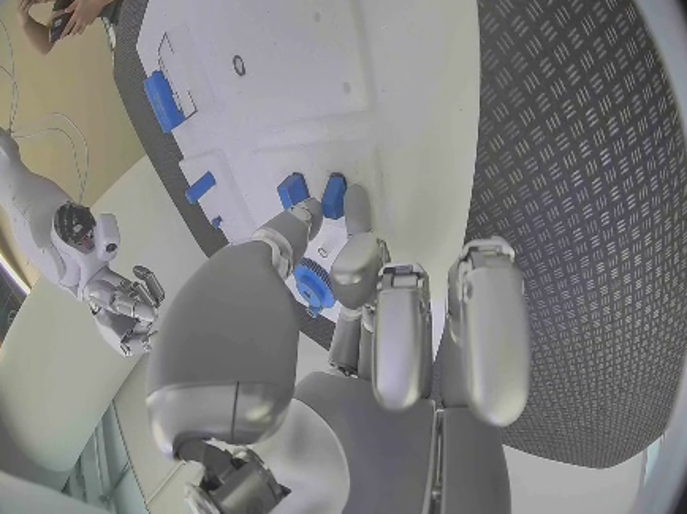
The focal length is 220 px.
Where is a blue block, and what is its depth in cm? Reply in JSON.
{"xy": [293, 190], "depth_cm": 14.2}
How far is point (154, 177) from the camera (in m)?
1.132
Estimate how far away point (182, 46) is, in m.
0.128
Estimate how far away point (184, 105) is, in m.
0.165
